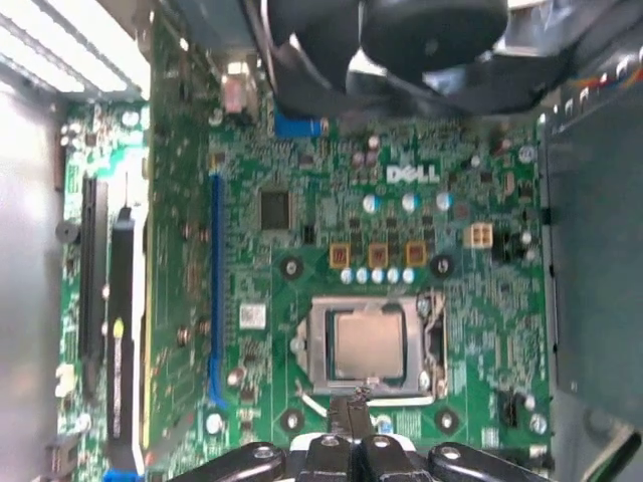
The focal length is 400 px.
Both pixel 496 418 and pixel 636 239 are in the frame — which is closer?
pixel 636 239

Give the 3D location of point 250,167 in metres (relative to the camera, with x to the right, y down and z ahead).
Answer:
(-0.036, -0.041, 0.205)

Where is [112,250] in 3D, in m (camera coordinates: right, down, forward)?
(-0.069, 0.001, 0.132)

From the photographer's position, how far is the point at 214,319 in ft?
0.624

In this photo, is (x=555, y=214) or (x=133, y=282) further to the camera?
(x=555, y=214)

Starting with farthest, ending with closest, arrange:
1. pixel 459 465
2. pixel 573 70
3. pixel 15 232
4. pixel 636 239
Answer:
pixel 15 232 → pixel 636 239 → pixel 573 70 → pixel 459 465

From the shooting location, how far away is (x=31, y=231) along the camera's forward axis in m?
0.194

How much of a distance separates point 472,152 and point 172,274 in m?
0.154

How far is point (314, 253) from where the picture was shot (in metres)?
0.201

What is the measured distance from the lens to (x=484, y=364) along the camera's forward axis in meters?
0.194

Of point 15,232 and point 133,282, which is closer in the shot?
point 133,282

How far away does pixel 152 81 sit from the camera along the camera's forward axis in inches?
5.28

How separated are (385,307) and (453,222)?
5.5cm

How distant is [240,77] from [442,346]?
6.28 inches

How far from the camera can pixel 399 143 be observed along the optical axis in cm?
20.3

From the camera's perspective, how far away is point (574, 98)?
0.183 metres

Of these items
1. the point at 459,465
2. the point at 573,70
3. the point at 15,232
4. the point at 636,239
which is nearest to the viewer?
the point at 459,465

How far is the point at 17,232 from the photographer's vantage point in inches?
7.44

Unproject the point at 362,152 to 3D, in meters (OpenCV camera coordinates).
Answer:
(0.021, -0.046, 0.195)

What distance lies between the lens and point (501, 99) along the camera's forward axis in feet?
0.463

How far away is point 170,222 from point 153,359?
4.8 centimetres

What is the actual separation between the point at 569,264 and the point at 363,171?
0.110 meters

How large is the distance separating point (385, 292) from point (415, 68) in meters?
0.110
